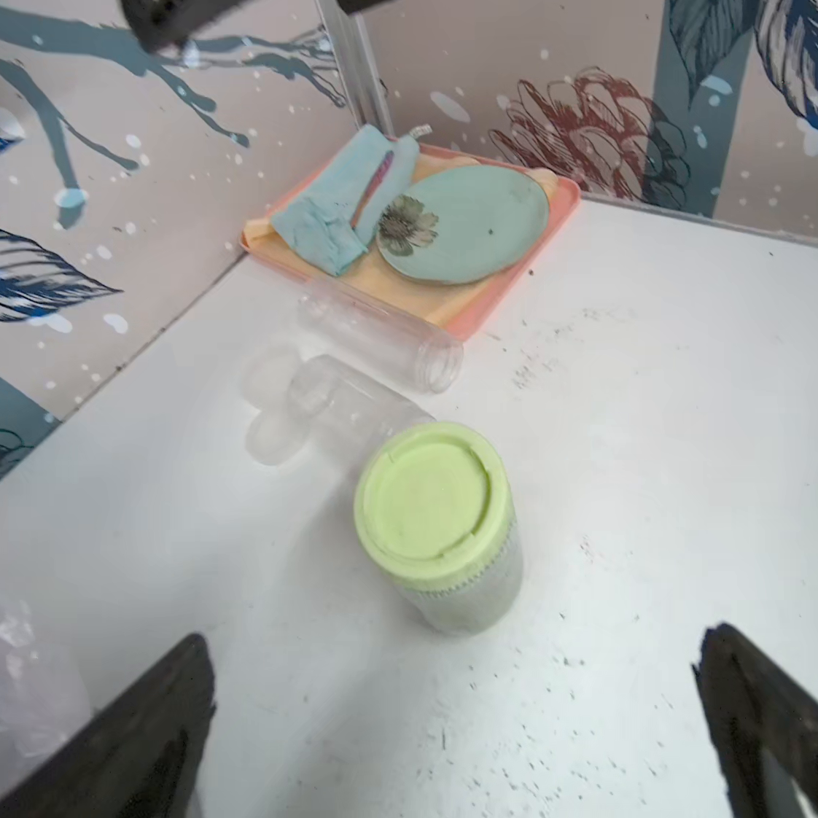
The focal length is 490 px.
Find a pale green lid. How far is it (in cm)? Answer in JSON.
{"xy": [434, 513], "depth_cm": 24.5}
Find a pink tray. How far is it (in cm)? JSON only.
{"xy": [463, 324], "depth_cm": 49.2}
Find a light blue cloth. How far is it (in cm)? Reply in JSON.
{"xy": [313, 224], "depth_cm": 61.6}
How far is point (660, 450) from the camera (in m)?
0.381
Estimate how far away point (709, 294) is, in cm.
46.2
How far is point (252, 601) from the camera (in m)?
0.374
